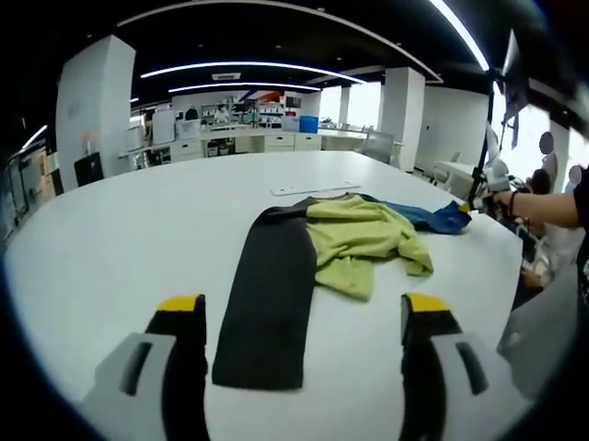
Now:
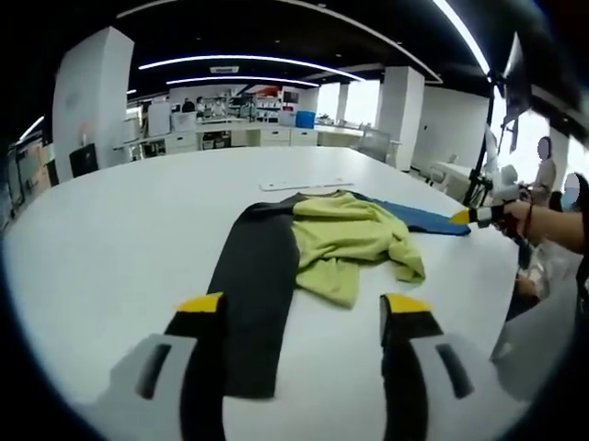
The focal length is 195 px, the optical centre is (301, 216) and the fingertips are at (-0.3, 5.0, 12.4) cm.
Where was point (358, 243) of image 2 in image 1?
[370, 242]
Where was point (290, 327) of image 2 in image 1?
[312, 322]
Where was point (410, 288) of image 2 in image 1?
[421, 282]
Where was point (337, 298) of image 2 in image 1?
[354, 292]
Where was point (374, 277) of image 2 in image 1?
[386, 272]
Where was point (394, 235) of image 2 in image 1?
[402, 233]
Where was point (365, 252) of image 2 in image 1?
[377, 250]
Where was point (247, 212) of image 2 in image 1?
[262, 216]
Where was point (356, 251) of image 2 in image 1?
[369, 249]
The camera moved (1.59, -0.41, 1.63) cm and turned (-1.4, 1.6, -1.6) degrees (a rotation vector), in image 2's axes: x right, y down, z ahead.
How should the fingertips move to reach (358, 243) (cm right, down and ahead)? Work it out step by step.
Same point in image 1: (370, 242)
Lens distortion: small
With the camera's turn undone = (370, 242) rotated by (1.4, -1.6, 1.6) degrees = (363, 239)
Parallax in x = 363 − 358 = 5 px, too small to triangulate
Estimated depth ≈ 30.0 cm
Right of the camera ≈ 9.1 cm
Down from the camera ≈ 4.3 cm
From the fingertips = (right, down, depth) − fingertips = (9.1, 4.3, 30.0) − (-0.3, 5.0, 12.4) = (9.4, -0.7, 17.6) cm
Between the fingers? no
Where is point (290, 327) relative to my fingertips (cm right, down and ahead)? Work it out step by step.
Same point in image 1: (312, 322)
Lens distortion: too large to triangulate
Estimated depth ≈ 18.9 cm
Right of the camera ≈ -1.2 cm
Down from the camera ≈ 12.2 cm
From the fingertips = (right, down, depth) − fingertips = (-1.2, 12.2, 18.9) − (-0.3, 5.0, 12.4) = (-0.9, 7.2, 6.5) cm
Between the fingers? no
